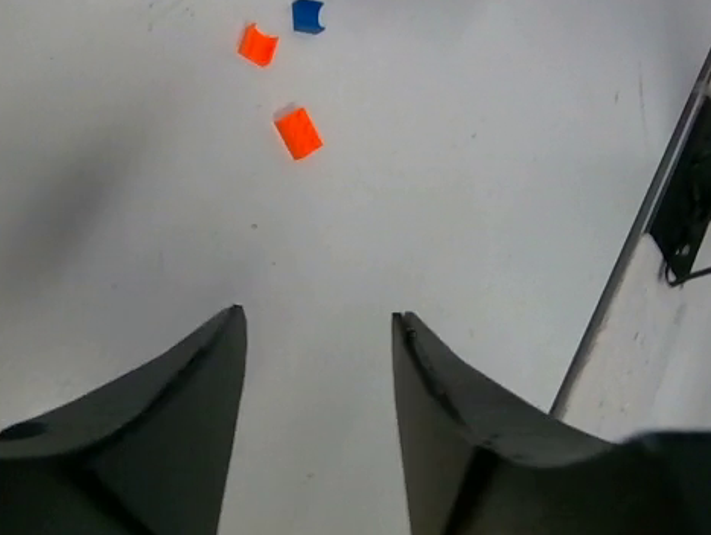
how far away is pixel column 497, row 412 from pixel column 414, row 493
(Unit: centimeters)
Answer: 3.8 cm
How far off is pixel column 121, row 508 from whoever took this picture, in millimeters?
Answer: 71 mm
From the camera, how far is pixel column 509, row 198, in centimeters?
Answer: 43.9 cm
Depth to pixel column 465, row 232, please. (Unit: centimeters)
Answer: 41.1 cm
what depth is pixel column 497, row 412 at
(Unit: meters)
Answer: 0.086 m
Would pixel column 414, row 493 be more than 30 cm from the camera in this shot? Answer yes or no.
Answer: no
